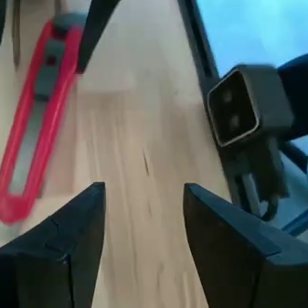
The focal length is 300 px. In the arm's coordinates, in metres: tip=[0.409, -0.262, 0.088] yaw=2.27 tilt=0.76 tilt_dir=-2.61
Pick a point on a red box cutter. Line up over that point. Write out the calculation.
Red box cutter: at (33, 124)
Where the gripper would land: (111, 229)
Offset right in the image ≈ -0.056 m
Offset up in the image ≈ 0.067 m
Image right, in the arm's axes = (cos(yaw), sin(yaw)) = (cos(2.27), sin(2.27)) = (-0.644, 0.765)
Image up, in the arm's axes = (-sin(yaw), cos(yaw)) = (-0.765, -0.644)
Move = offset right × image right + offset up × image up = -0.056 × (-0.644, 0.765) + 0.067 × (-0.765, -0.644) = (-0.015, -0.086) m
New position = tip + move = (0.409, -0.262) + (-0.015, -0.086) = (0.394, -0.348) m
Length of the move = √((-0.015)² + (-0.086)²) = 0.087 m
Lined up already (within 0.02 m)? 0.087 ≥ 0.02, so no
